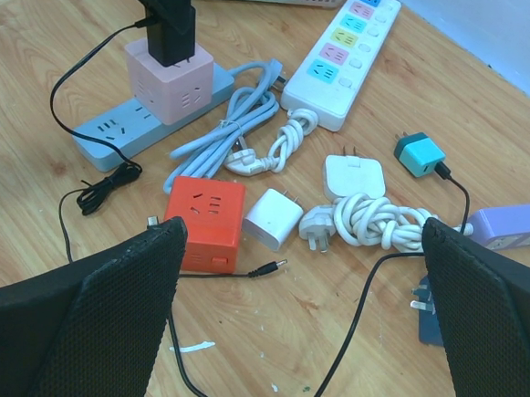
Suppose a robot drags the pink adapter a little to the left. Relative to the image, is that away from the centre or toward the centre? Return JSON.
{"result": "away from the centre"}
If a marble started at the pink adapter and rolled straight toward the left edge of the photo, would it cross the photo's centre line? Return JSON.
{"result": "no"}
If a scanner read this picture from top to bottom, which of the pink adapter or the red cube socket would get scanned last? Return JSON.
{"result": "the red cube socket"}
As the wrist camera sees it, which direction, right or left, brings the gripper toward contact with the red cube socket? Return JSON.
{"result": "left"}
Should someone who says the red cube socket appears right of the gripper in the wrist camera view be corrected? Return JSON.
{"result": "yes"}
